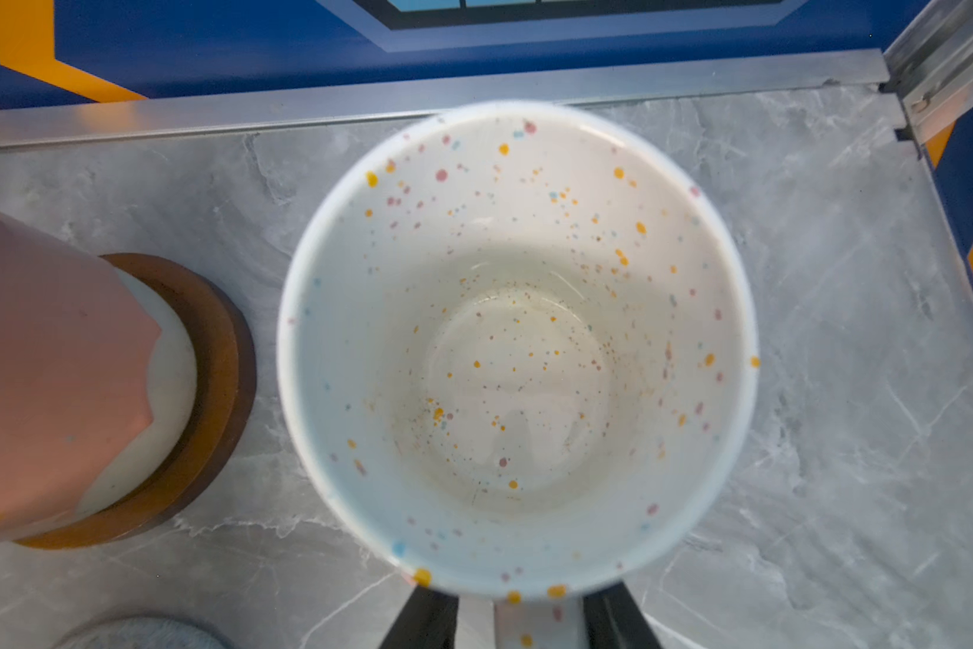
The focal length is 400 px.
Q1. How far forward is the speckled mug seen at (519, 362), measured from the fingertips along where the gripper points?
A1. 3.1 in.

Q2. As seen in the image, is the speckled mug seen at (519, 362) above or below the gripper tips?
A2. Above.

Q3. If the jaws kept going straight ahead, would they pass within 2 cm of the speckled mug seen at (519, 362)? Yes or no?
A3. Yes.

